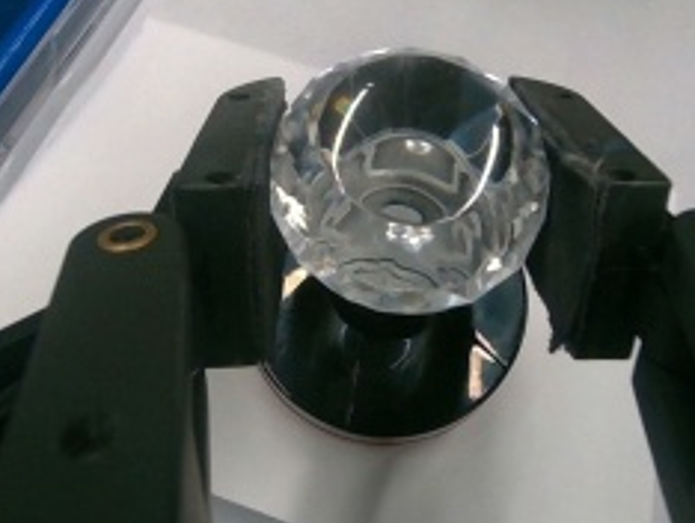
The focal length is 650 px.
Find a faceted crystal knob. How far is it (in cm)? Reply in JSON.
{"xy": [408, 161], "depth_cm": 10.2}
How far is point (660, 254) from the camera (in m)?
0.081
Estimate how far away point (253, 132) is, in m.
0.095
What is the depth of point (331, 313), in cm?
12.7
